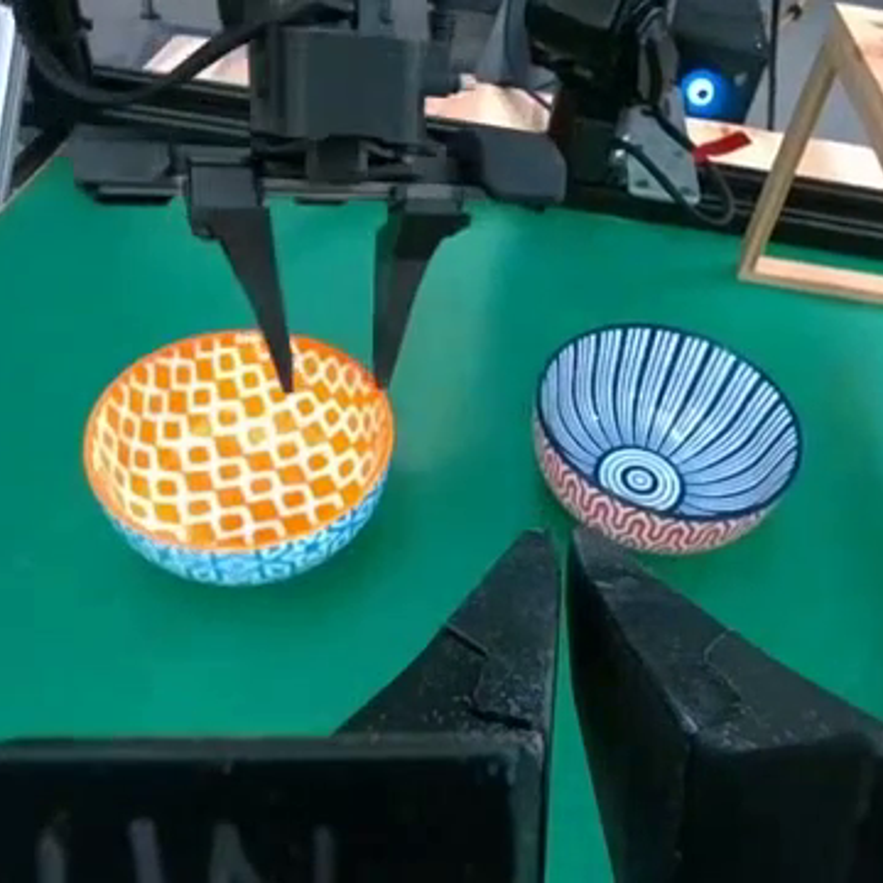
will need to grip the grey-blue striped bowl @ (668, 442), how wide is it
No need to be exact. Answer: 5 in
